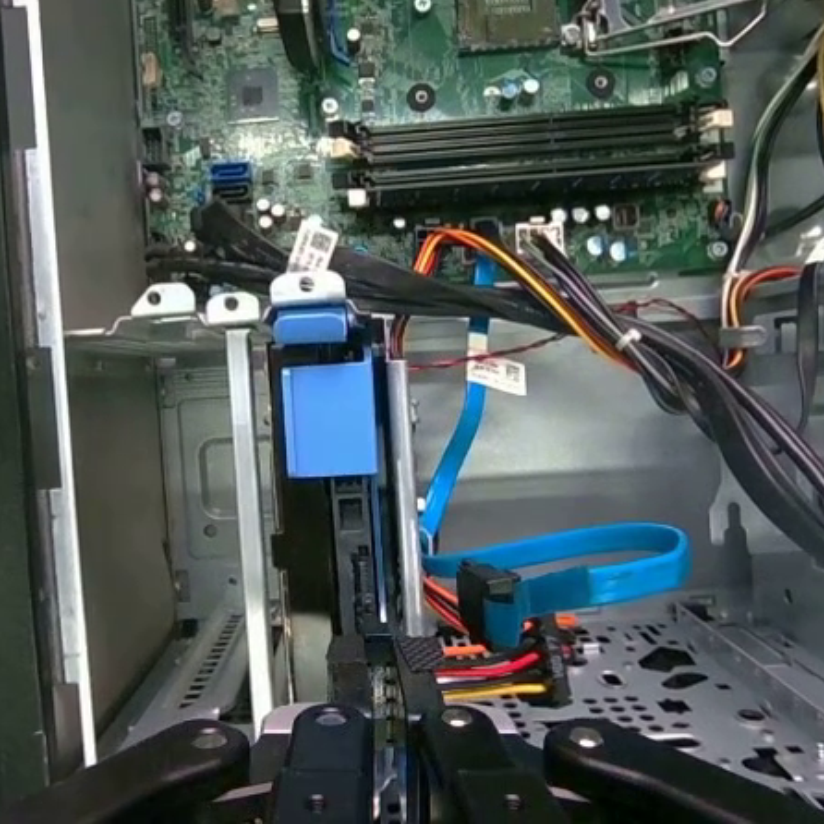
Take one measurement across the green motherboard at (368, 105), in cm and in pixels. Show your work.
Physical size ≈ 24.1 cm
Endpoints: (139, 105), (717, 105)
Size in the image = 717 - 139 = 578 px
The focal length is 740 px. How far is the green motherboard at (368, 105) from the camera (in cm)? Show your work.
Depth = focal length × physical size / size in the image = 740 × 24.1 / 578 = 30.9 cm
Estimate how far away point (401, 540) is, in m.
0.182
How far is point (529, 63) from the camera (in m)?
0.307
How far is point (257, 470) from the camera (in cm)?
17.6
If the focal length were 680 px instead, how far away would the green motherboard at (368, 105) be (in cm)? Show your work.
Depth = focal length × physical size / size in the image = 680 × 24.1 / 578 = 28.4 cm
